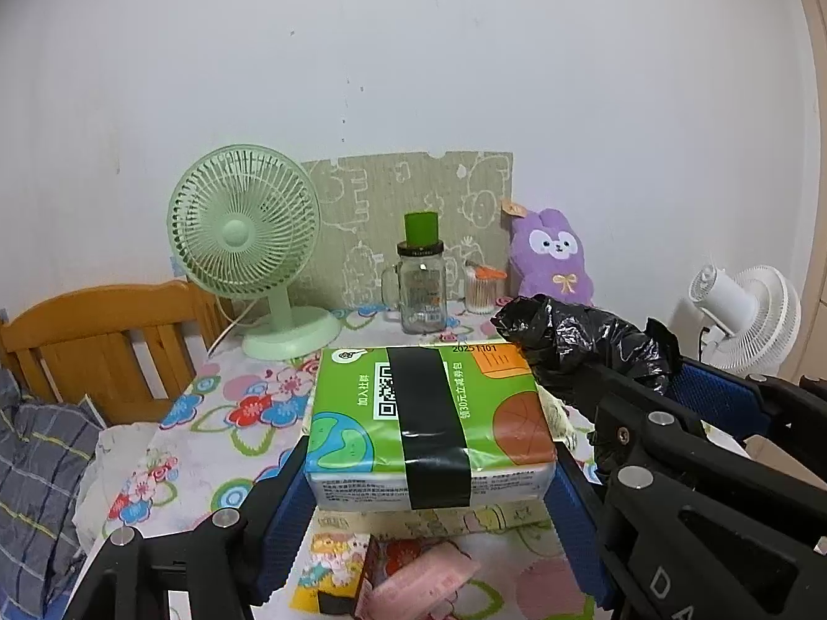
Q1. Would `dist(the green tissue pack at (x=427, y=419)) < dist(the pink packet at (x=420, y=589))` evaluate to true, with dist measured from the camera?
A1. yes

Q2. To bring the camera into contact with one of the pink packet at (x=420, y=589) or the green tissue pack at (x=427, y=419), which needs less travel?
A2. the green tissue pack

